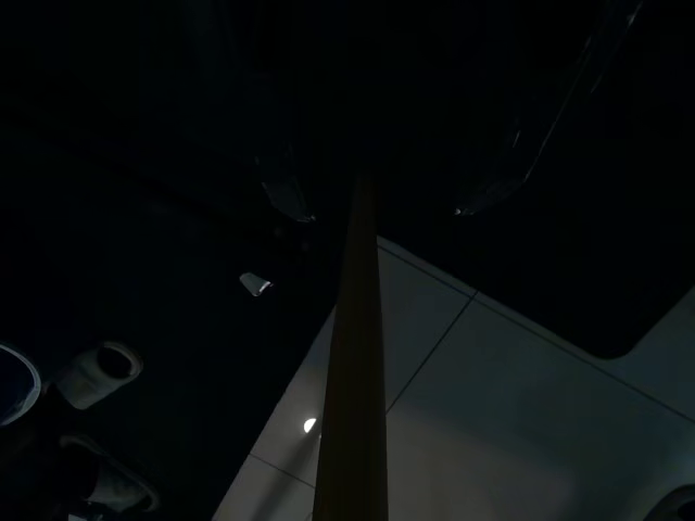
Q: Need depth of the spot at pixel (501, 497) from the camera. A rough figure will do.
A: Approximately 0.85 meters
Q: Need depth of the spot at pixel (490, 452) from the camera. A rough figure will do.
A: Approximately 0.82 meters
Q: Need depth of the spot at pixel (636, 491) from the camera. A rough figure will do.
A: Approximately 0.79 meters
